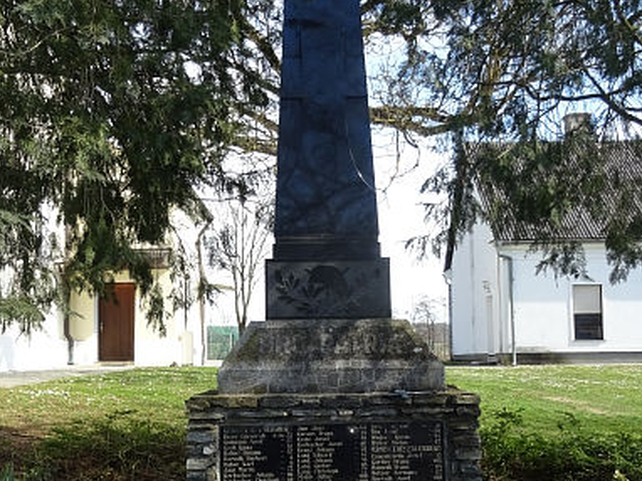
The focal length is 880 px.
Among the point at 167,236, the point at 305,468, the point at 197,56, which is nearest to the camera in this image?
the point at 305,468

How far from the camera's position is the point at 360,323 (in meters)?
5.81

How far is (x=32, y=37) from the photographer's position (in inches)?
248

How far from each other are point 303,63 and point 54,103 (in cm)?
173

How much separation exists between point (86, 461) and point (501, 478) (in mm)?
3570

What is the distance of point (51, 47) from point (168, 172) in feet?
4.47

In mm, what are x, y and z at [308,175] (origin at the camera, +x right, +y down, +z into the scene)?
(-88, -442, 6099)

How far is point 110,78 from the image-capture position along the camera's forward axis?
6166mm

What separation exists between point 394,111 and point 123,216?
3.05 meters

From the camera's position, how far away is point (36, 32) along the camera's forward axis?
6265 millimetres

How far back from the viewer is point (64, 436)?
7.97 meters

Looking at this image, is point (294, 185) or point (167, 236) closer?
point (294, 185)

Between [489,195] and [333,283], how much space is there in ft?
5.86

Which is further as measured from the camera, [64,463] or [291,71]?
[64,463]

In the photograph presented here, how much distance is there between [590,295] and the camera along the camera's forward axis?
25089 millimetres

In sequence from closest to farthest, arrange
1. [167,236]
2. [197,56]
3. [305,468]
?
[305,468] → [197,56] → [167,236]

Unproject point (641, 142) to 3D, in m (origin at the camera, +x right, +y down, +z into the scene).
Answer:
(2.43, -0.74, 6.81)

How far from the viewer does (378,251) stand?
601 cm

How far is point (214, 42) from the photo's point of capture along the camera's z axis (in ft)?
20.5

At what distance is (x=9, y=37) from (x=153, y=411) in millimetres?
5518

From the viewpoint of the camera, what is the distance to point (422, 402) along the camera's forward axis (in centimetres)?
548

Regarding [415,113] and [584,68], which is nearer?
[584,68]

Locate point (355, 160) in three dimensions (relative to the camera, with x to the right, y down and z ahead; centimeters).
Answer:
(23, -54, 609)
